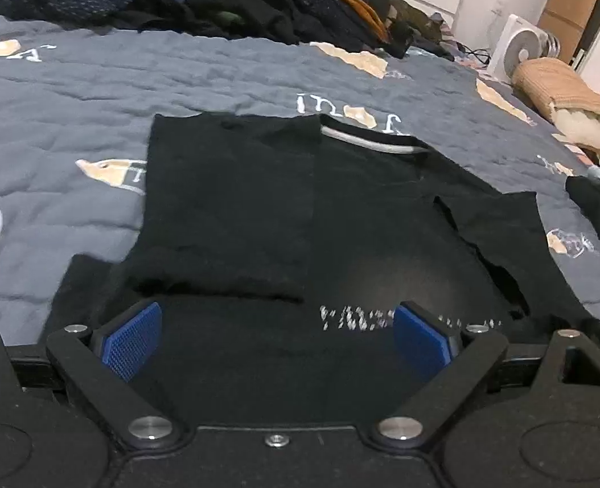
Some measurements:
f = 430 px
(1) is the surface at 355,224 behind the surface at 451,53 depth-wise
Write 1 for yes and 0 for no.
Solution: 0
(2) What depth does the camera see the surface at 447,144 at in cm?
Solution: 66.0cm
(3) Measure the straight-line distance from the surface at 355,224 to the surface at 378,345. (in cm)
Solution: 13.5cm
